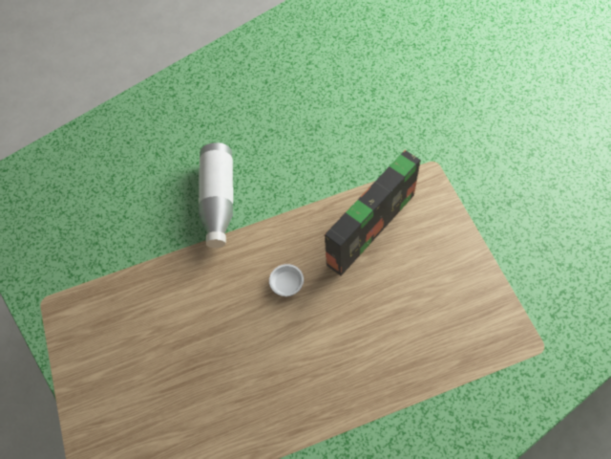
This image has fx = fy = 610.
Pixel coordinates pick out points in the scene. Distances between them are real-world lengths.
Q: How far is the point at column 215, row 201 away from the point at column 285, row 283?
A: 16.8 cm
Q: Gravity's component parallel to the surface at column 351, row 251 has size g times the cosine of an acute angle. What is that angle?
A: 0°
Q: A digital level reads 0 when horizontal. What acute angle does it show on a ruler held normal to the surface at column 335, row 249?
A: 1°
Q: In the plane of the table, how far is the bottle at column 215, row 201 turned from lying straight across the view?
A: 86°
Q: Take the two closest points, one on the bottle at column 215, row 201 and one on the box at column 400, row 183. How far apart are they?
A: 15.7 cm
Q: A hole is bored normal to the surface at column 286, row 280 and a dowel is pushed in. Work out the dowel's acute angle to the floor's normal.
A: 0°
